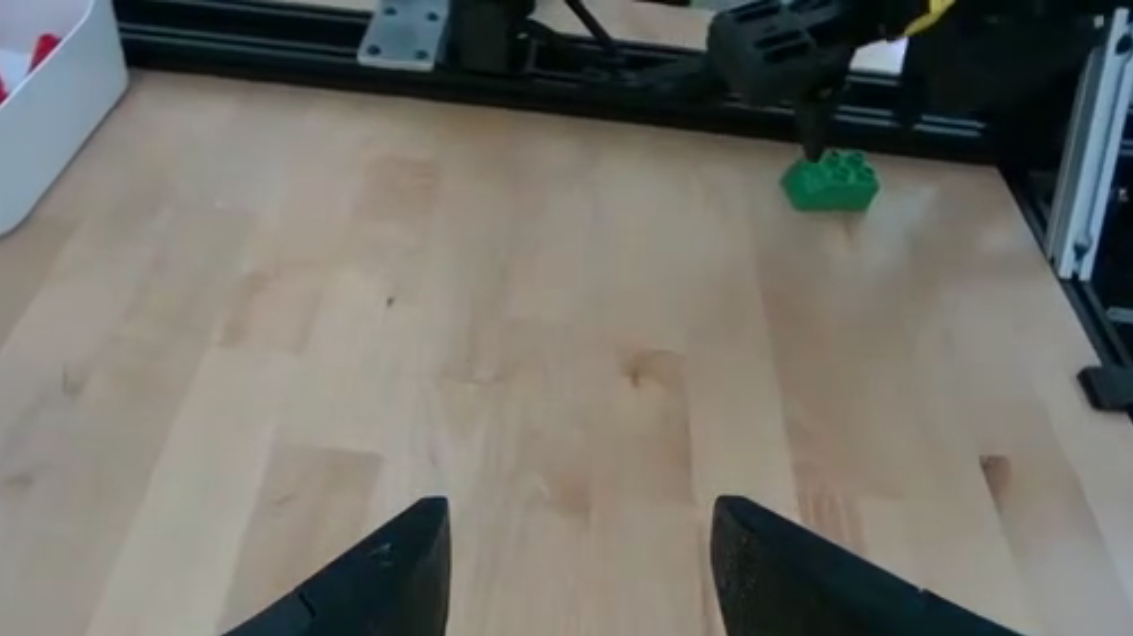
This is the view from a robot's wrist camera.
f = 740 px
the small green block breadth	1.5 inches
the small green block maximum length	2.1 inches
